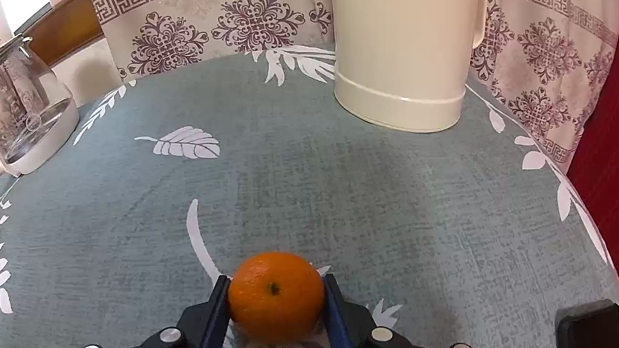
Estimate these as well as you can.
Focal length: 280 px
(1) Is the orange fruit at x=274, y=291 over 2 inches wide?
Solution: nope
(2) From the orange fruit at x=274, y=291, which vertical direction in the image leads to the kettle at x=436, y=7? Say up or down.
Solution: up
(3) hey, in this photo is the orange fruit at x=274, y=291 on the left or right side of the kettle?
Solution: left
